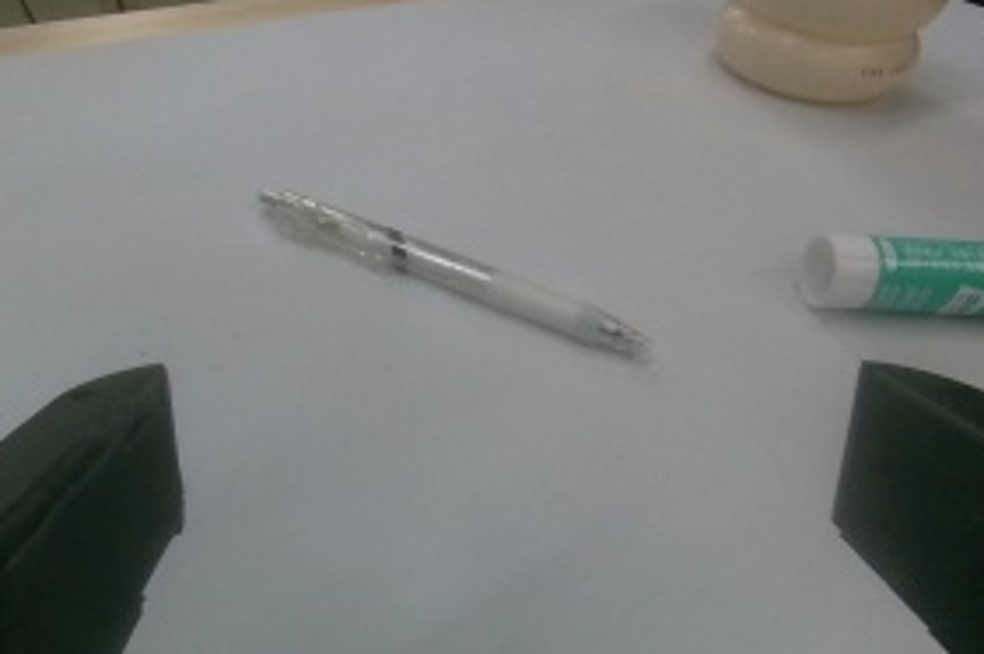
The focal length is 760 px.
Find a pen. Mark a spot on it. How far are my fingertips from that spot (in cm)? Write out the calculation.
Where the fingertips would meet: at (499, 400), depth ≈ 11.4 cm
Pen: at (453, 274), depth ≈ 25.3 cm
Forward = object depth − fingertip depth = 25.3 − 11.4 = 13.9 cm
Right of the fingertips ≈ -0.3 cm
Down from the fingertips ≈ -3.3 cm
Total distance = √(forward² + right² + down²) = √(13.9² + (-0.3)² + (-3.3)²) = 14.3 cm
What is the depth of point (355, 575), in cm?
17.6
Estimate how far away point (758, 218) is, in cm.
30.1
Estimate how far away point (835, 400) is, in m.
0.229
